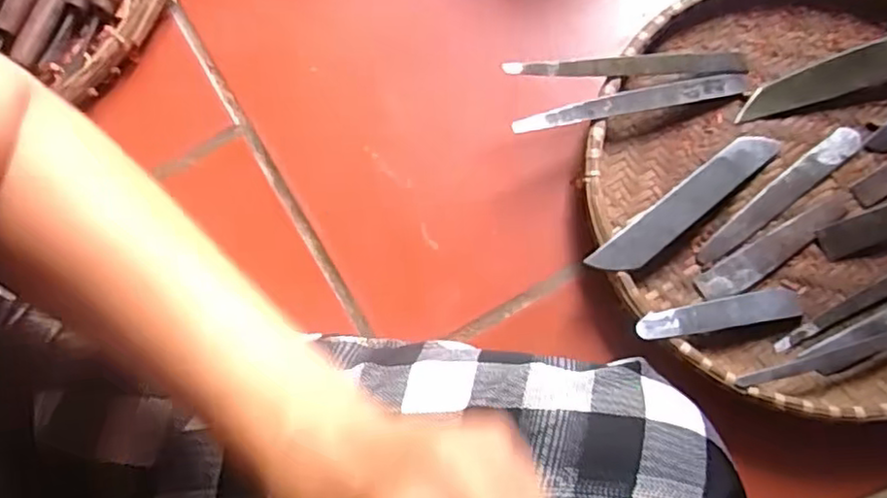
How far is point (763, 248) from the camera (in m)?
0.480
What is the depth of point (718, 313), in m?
0.456
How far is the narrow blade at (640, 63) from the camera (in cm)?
49.0
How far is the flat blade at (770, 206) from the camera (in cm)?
49.2
